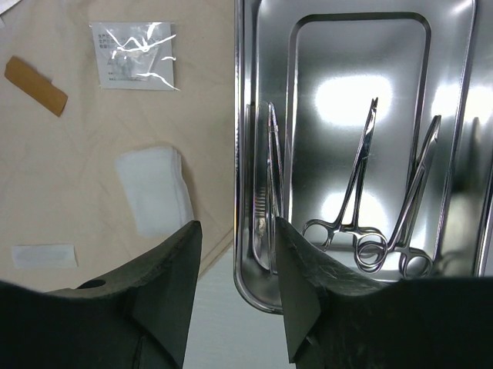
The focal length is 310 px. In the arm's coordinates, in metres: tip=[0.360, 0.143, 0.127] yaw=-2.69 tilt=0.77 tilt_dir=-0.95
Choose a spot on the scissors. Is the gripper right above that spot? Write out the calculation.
Scissors: at (399, 241)
Going straight down, the gripper lands at: (260, 197)
Error right in the picture: about 0.107 m
Error up in the picture: about -0.034 m
Picture right, in the arm's axes = (cos(yaw), sin(yaw)) = (cos(-2.69), sin(-2.69)) = (-0.900, -0.436)
Picture up, in the arm's axes = (-sin(yaw), cos(yaw)) = (0.436, -0.900)
Move = error right * picture right + error up * picture up = 0.107 * (-0.900, -0.436) + (-0.034) * (0.436, -0.900) = (-0.111, -0.016) m
Goal = tip + move = (0.360, 0.143) + (-0.111, -0.016) = (0.249, 0.127) m
Distance to move = sqrt((-0.111)^2 + (-0.016)^2) = 0.112 m
Lined up (within 0.02 m)? 0.112 >= 0.02, so no
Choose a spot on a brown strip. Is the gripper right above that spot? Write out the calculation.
Brown strip: at (19, 73)
Going straight down, the gripper lands at: (260, 197)
Error right in the picture: about -0.204 m
Error up in the picture: about 0.104 m
Picture right, in the arm's axes = (cos(yaw), sin(yaw)) = (cos(-2.69), sin(-2.69)) = (-0.900, -0.436)
Picture up, in the arm's axes = (-sin(yaw), cos(yaw)) = (0.436, -0.900)
Move = error right * picture right + error up * picture up = -0.204 * (-0.900, -0.436) + 0.104 * (0.436, -0.900) = (0.229, -0.005) m
Goal = tip + move = (0.360, 0.143) + (0.229, -0.005) = (0.589, 0.138) m
Distance to move = sqrt(0.229^2 + (-0.005)^2) = 0.229 m
Lined up (within 0.02 m)? 0.229 >= 0.02, so no
